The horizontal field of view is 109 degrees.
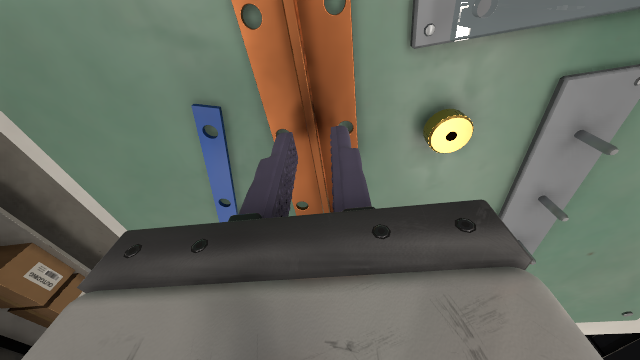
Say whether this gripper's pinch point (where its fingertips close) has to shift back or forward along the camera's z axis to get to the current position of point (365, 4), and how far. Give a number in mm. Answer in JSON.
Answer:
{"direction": "back", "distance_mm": 31}

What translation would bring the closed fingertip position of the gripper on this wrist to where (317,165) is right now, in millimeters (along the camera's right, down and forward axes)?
(2, 14, 14)

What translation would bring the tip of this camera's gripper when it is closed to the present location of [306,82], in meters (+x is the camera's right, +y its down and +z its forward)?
(-0.004, -0.031, -0.021)

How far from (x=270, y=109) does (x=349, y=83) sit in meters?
0.053

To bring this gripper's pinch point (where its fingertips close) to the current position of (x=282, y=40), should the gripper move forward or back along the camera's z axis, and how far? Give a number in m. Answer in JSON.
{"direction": "back", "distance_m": 0.024}

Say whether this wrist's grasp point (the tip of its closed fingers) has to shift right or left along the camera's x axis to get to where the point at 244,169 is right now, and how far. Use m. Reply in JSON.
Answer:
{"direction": "left", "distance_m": 0.057}

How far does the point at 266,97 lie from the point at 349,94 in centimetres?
5.3

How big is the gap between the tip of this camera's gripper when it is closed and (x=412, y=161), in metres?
0.082

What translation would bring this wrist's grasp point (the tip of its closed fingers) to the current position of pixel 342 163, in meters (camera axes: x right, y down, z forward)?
(0.015, 0.017, -0.042)

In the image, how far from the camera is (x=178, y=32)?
0.422 feet

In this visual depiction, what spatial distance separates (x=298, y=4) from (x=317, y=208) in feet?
0.482

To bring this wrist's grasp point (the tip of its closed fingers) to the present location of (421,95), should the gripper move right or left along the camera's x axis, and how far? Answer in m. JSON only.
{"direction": "right", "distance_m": 0.069}

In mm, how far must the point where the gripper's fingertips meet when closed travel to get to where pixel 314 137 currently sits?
4

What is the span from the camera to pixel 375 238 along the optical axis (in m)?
0.058

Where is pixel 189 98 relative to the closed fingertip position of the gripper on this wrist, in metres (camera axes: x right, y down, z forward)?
(-0.082, -0.029, 0.001)

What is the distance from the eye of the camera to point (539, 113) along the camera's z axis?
0.504 feet

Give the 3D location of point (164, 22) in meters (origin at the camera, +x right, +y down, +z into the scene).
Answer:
(-0.085, -0.086, 0.126)

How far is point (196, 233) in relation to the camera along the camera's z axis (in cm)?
6.9

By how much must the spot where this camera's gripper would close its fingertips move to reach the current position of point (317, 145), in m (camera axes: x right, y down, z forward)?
(0.002, 0.001, 0.004)

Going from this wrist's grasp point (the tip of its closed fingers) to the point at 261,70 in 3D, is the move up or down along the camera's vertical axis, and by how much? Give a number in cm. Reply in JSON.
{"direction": "up", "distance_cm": 4.1}
